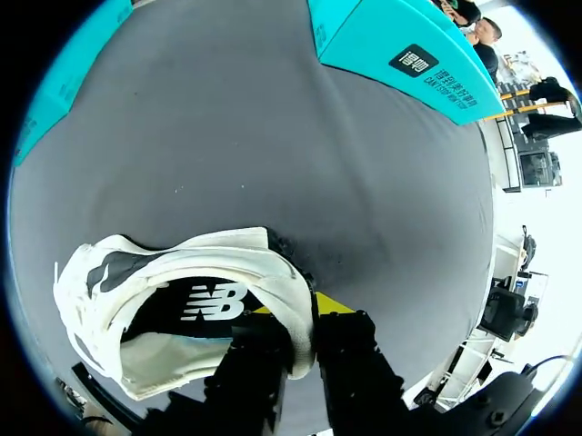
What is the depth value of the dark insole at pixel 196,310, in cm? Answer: Somewhere near 10.8 cm.
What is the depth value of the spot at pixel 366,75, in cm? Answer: Somewhere near 19.8 cm.
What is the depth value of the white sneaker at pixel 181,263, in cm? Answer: Somewhere near 9.0 cm.
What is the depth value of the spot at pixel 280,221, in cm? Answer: Somewhere near 17.6 cm.
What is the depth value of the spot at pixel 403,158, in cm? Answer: Somewhere near 22.3 cm.
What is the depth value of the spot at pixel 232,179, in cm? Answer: Somewhere near 16.0 cm.
